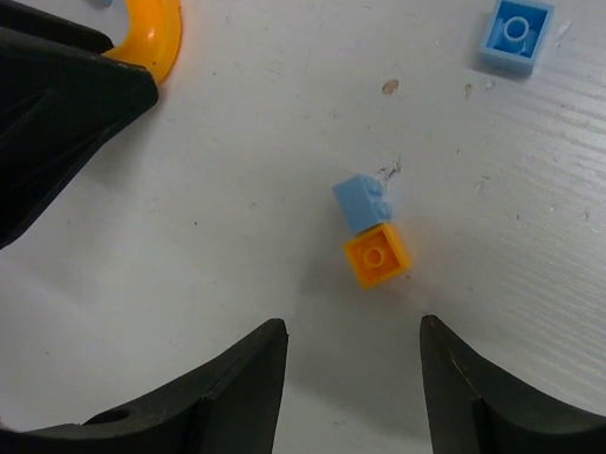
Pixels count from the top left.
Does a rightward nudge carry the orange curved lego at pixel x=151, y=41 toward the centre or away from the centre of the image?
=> toward the centre
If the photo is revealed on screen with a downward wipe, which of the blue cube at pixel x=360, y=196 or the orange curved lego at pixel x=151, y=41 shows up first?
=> the orange curved lego
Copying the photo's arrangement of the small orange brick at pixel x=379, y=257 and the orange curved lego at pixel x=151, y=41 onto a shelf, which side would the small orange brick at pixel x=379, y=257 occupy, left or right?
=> right
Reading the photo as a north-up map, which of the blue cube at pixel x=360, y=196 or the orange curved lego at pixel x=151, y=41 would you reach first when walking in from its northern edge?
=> the orange curved lego
